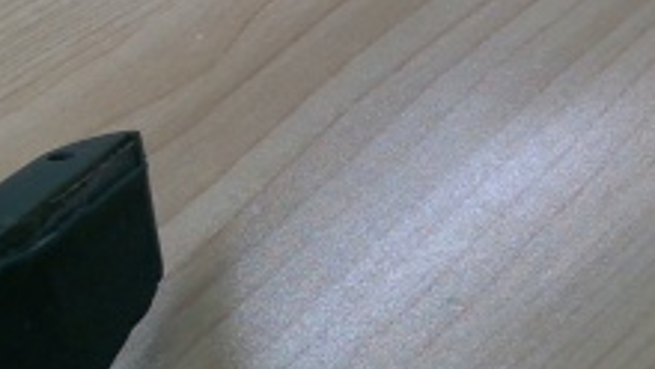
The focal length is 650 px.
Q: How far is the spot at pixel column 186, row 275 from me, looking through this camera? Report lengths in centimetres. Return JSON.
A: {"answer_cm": 11.1}
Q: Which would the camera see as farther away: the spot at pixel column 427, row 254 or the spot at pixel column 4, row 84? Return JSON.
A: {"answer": "spot at pixel column 4, row 84"}
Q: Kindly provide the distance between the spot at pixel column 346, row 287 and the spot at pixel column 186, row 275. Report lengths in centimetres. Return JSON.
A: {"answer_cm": 2.7}
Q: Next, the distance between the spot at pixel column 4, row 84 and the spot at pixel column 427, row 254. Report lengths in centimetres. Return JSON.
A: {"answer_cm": 8.7}
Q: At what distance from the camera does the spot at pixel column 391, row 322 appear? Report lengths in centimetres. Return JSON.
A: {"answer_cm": 10.3}
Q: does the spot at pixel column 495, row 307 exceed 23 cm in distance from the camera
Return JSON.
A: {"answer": false}
